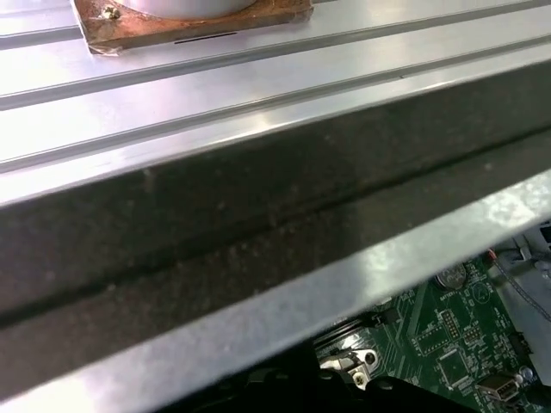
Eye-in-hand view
Q: The surface at (470, 329) is how far from the camera?
A. 0.09 m
B. 0.94 m
C. 0.20 m
D. 0.43 m
A: C
Q: is the surface at (126, 37) further away than 0.32 m from cam
A. No
B. Yes
A: A
Q: What distance is the surface at (142, 159) from the camera at?
A. 0.20 m
B. 0.30 m
C. 0.45 m
A: A
Q: The surface at (188, 125) closer than 0.4 m to the lens?
A. No
B. Yes
A: B
